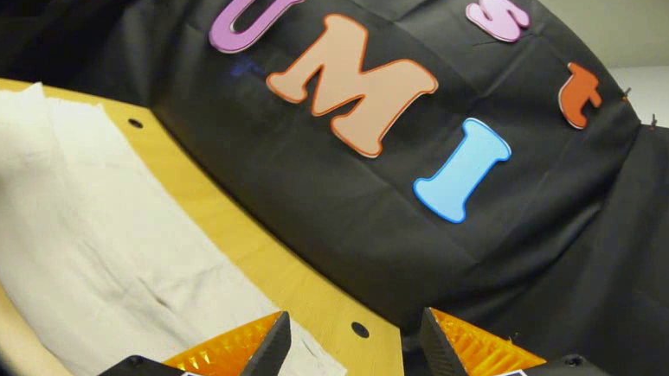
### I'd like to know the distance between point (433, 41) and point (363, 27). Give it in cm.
That's roughly 19.1 centimeters.

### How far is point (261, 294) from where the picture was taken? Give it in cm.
47.1 centimeters from the camera.

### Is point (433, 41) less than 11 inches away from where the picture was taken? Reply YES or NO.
NO

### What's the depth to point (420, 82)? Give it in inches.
It's about 25.0 inches away.

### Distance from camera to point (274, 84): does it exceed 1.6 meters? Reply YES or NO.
NO

